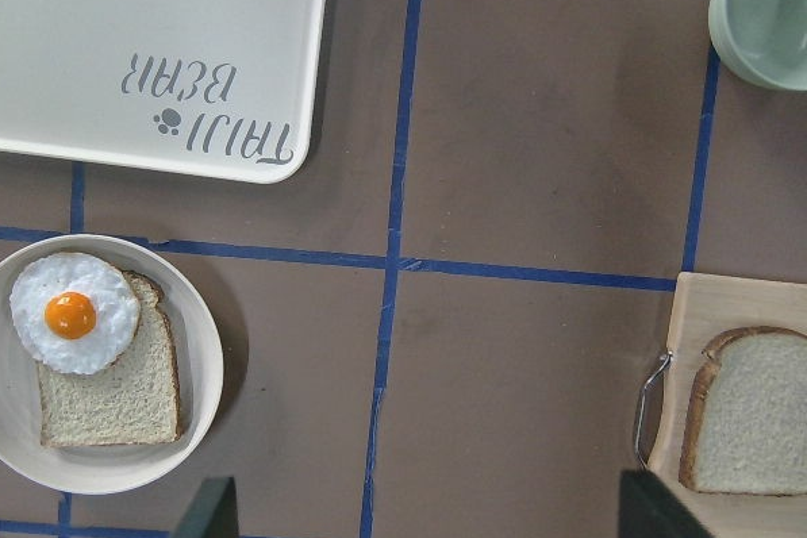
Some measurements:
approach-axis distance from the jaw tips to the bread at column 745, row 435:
321 millimeters.
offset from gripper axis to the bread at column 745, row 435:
277 millimeters right and 110 millimeters down.
